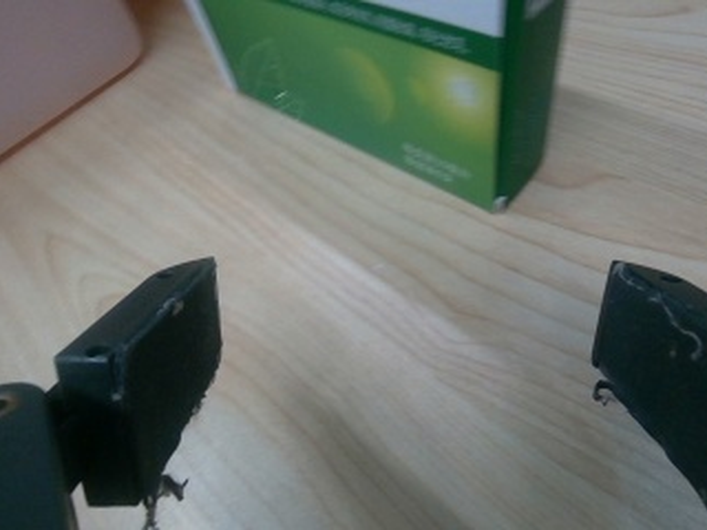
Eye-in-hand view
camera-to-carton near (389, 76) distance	5.3 inches.
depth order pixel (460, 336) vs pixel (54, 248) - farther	Pixel (54, 248).
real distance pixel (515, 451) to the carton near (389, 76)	4.1 inches.
